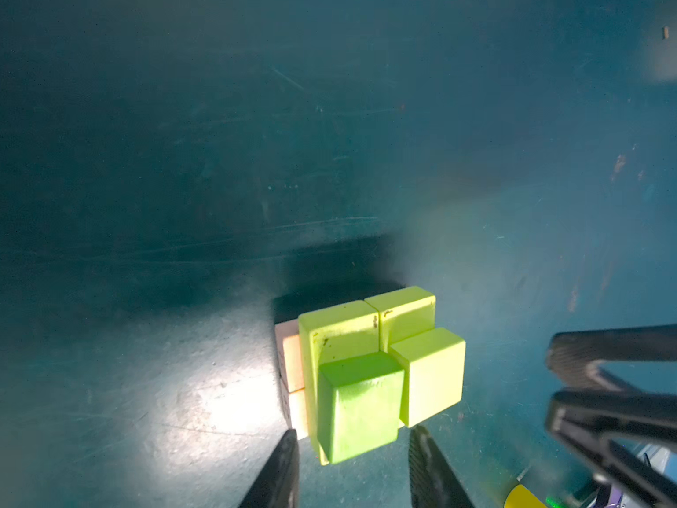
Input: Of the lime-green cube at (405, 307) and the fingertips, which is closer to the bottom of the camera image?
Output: the fingertips
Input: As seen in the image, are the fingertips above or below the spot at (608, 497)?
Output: above
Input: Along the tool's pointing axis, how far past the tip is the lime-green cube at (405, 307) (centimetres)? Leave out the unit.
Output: 4.5
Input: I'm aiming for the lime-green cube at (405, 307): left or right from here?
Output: right
